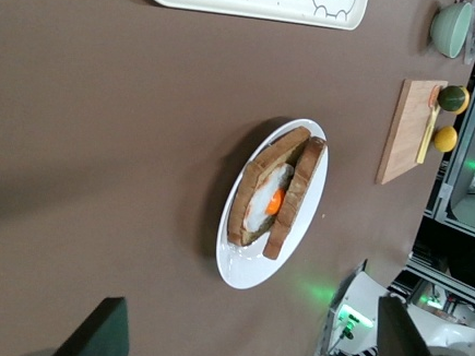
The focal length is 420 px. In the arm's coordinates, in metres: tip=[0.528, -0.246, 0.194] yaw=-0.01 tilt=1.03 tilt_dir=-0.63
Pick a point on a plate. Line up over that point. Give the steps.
Plate: pixel (257, 265)
Going straight down, the gripper lands at: (6, 141)
Offset right in the picture ≈ 0.198 m
Offset up in the picture ≈ -0.299 m
Picture right, in the arm's axes = (cos(yaw), sin(yaw)) = (cos(-0.01), sin(-0.01)) = (1.000, -0.010)
Picture up, in the arm's axes = (-sin(yaw), cos(yaw)) = (0.010, 1.000)
Move = offset right * picture right + offset up * picture up = 0.198 * (1.000, -0.010) + (-0.299) * (0.010, 1.000) = (0.195, -0.301) m
Target = tip + move = (0.528, -0.246) + (0.195, -0.301) = (0.723, -0.547) m
Distance to move = sqrt(0.195^2 + (-0.301)^2) = 0.359 m
Lined up to begin with (within 0.02 m)? 0.359 >= 0.02, so no
